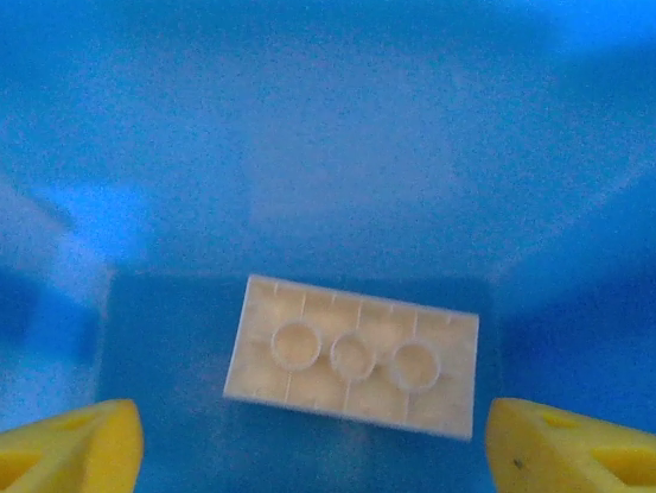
What's the camera depth reading for the spot at pixel (x=254, y=296) (centimeters)? A rough figure will do. Just the number. Answer: 13
how far is it the spot at pixel (x=407, y=278) to the spot at pixel (x=115, y=277)
I need it in centimeters. A rough figure will do. Just the number. Answer: 9
Of the two, the spot at pixel (x=250, y=465) and the spot at pixel (x=407, y=278), which is closest to the camera? Answer: spot at pixel (x=250, y=465)
